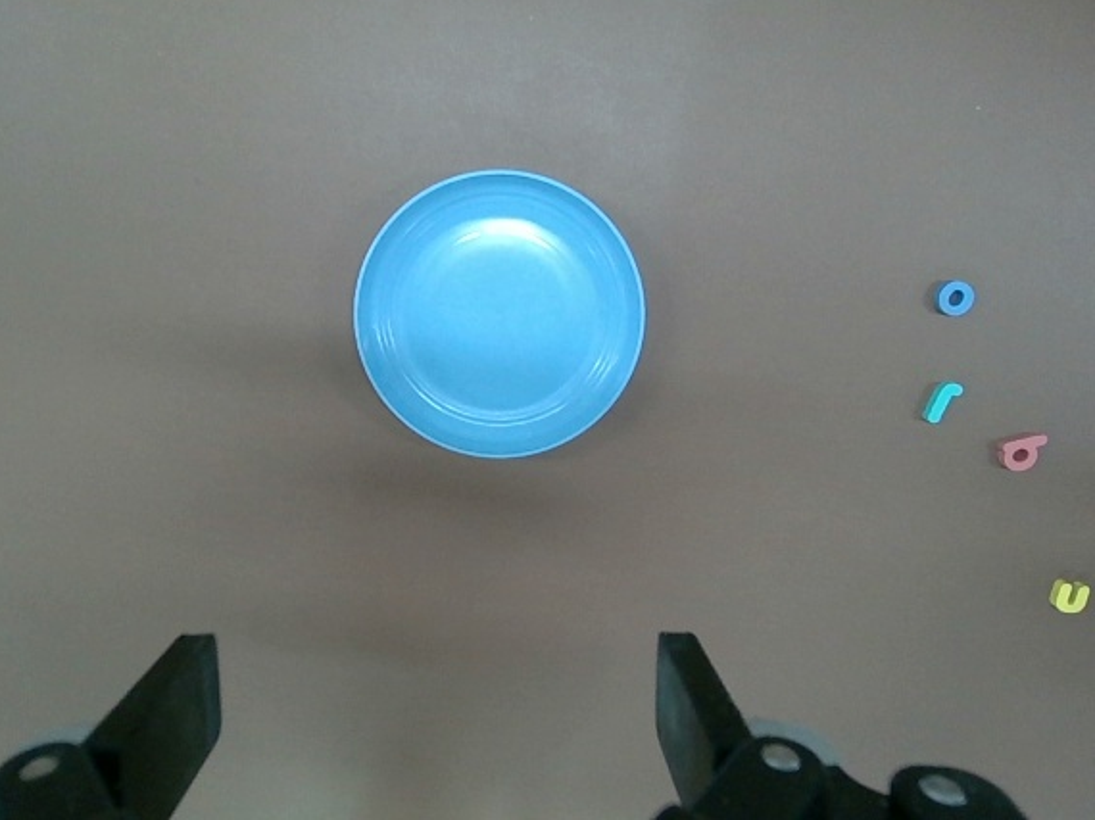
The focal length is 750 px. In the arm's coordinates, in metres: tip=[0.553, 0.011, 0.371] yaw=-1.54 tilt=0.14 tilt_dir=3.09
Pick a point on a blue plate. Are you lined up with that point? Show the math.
Blue plate: pixel (500, 313)
Going straight down, the gripper lands at: (477, 335)
Gap right in the image ≈ 0.017 m
Gap up in the image ≈ 0.014 m
Image right, in the arm's axes = (cos(yaw), sin(yaw)) = (cos(-1.54), sin(-1.54)) = (0.031, -1.000)
Image up, in the arm's axes = (-sin(yaw), cos(yaw)) = (1.000, 0.031)
Move = gap right × image right + gap up × image up = 0.017 × (0.031, -1.000) + 0.014 × (1.000, 0.031) = (0.015, -0.017) m
Goal = tip + move = (0.553, 0.011) + (0.015, -0.017) = (0.568, -0.006) m
Length of the move = √(0.015² + (-0.017)²) = 0.023 m
Lined up (within 0.02 m)? 0.023 ≥ 0.02, so no
